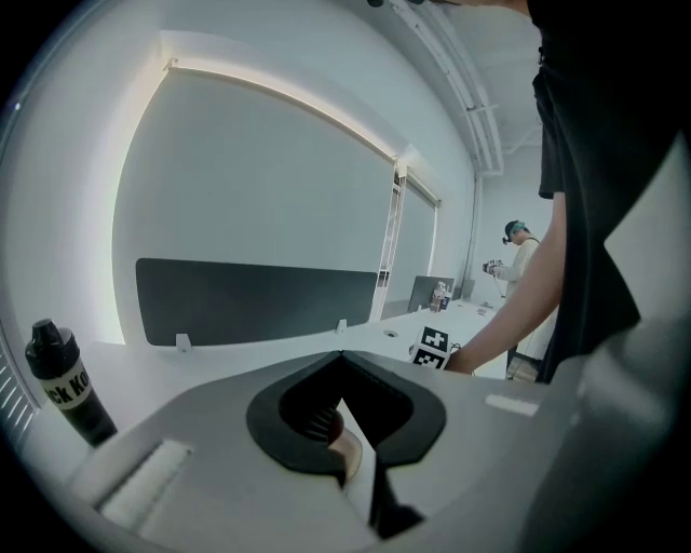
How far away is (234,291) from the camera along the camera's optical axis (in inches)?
15.36

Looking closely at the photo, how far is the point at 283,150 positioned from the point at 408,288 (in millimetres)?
1311

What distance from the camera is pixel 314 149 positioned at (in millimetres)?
610

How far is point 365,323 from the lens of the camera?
74.3 centimetres

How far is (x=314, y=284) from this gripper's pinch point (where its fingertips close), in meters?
0.436

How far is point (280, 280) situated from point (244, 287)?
10.3 cm

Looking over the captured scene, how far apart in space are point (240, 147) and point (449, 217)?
175.5 centimetres

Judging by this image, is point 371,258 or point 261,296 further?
point 371,258

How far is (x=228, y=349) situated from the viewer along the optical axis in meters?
0.388

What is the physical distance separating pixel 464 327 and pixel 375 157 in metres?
1.158

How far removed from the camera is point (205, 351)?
1.141 ft

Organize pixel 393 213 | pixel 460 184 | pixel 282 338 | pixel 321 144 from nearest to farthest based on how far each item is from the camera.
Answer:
pixel 282 338 < pixel 321 144 < pixel 393 213 < pixel 460 184

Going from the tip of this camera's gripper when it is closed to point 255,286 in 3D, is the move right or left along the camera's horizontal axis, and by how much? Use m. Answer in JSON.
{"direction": "left", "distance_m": 0.255}

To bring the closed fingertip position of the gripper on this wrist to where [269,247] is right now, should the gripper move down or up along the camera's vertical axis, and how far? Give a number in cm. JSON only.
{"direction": "up", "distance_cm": 15.7}

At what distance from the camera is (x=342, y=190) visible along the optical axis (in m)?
0.741

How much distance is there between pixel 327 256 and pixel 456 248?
1.560m

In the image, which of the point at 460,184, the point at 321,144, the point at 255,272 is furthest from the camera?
the point at 460,184

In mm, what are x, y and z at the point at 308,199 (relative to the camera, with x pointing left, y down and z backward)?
(151, -322, -647)

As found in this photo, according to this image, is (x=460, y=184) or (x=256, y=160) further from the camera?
(x=460, y=184)

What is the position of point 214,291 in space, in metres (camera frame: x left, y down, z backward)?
(0.336, 0.042, -0.358)

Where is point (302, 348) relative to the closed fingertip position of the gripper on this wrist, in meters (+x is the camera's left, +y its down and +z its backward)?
(0.138, 0.181, -0.375)

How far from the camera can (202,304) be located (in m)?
0.342

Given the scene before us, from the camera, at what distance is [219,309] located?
0.372 meters

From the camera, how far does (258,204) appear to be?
53.1 cm

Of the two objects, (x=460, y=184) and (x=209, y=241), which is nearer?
(x=209, y=241)

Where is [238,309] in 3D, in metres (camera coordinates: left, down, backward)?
(0.294, 0.096, -0.403)

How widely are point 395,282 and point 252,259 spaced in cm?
100.5
